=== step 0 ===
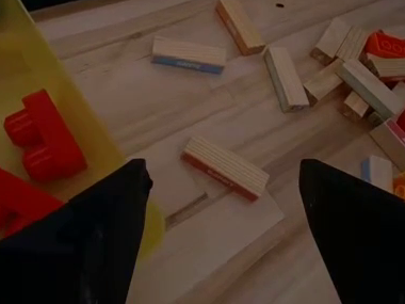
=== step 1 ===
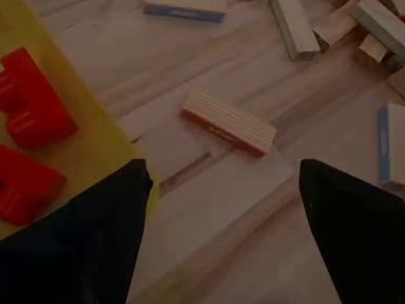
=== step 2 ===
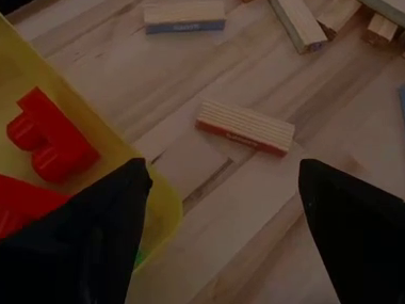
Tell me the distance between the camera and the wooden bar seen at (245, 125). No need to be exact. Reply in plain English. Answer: I'd estimate 27 centimetres.
